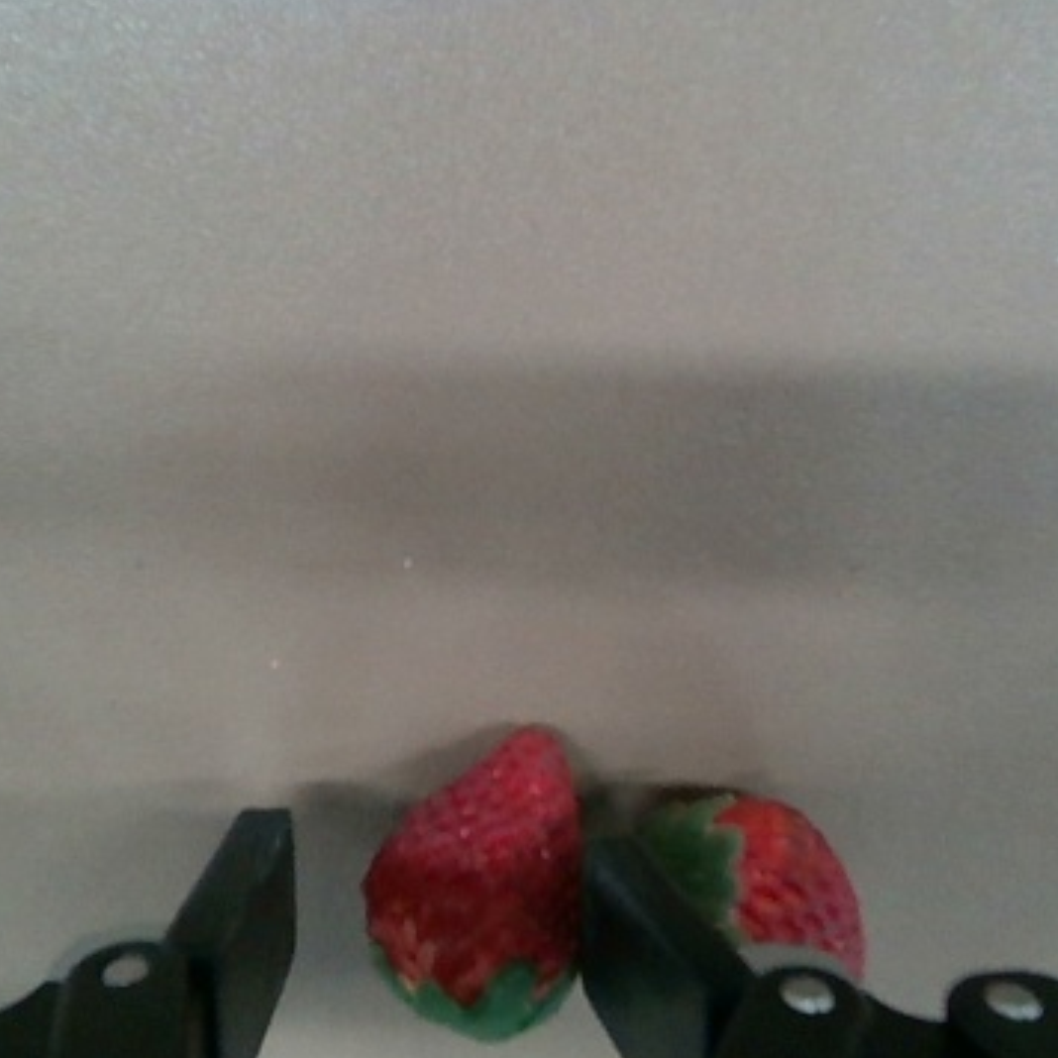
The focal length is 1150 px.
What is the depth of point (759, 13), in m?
0.148
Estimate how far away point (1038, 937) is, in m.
0.181
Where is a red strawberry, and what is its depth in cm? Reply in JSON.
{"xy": [474, 887], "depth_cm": 14.4}
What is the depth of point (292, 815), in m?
0.167
